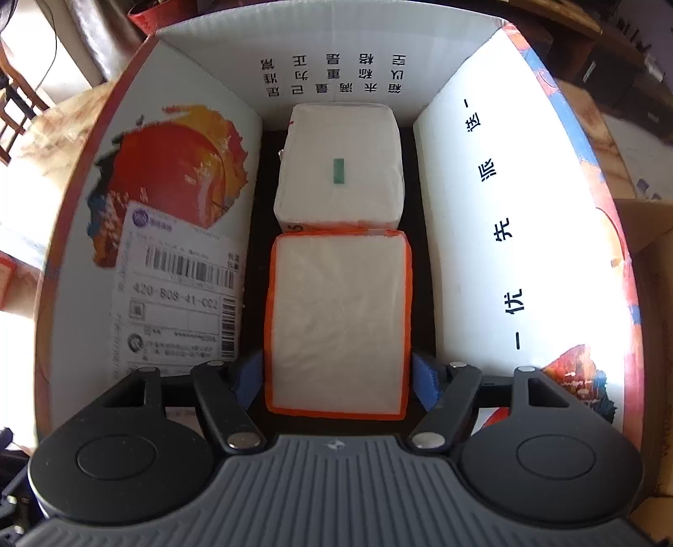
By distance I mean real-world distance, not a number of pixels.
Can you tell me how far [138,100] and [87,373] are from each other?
0.339ft

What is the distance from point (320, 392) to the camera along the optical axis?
123 mm

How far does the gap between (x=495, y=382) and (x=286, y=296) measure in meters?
0.087

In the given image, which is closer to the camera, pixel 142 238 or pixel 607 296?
pixel 607 296

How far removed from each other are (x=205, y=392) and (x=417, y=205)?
0.522 ft

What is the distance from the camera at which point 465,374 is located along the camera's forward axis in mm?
88

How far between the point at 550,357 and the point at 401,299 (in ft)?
0.213

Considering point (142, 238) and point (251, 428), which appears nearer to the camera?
point (251, 428)

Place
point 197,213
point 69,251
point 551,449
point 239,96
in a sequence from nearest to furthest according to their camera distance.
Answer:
point 551,449
point 69,251
point 197,213
point 239,96

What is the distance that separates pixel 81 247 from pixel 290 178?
0.319 ft

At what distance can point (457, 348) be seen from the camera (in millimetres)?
149

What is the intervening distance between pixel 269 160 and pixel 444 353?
15.9 cm

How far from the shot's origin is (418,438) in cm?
5.9

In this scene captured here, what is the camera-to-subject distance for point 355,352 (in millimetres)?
126

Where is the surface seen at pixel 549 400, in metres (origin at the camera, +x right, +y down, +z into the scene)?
(0.059, 0.035, 0.068)

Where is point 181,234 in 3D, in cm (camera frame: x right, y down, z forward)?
(-6.9, -1.8, 12.5)

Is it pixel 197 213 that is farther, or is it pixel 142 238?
pixel 197 213

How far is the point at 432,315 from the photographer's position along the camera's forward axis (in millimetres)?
174

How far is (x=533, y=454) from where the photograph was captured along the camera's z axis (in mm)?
46

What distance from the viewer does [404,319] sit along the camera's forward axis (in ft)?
0.417

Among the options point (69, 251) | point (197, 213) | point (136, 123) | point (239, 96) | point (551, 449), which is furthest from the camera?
point (239, 96)

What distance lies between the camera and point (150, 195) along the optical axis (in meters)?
0.107

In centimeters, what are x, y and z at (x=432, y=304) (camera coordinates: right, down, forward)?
(5.4, 1.7, 17.5)
